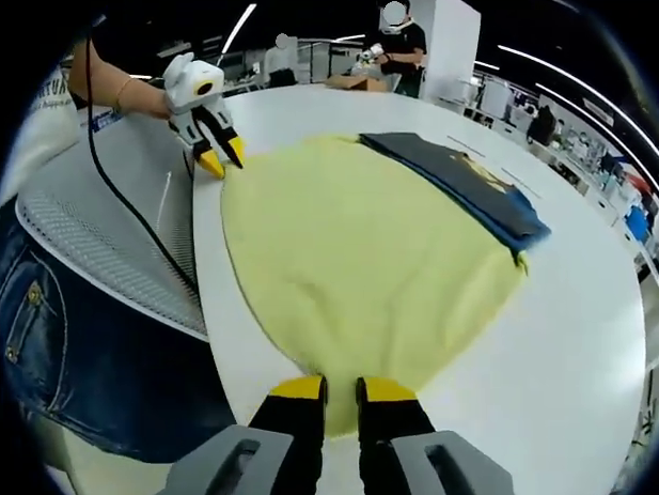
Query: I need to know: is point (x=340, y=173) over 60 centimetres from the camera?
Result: No
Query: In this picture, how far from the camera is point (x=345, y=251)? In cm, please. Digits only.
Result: 17.6
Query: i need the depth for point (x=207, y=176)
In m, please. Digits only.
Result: 0.286
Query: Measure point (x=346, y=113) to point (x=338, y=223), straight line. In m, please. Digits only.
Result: 0.492
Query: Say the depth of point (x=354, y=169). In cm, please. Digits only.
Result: 27.7
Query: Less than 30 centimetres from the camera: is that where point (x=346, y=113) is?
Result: No
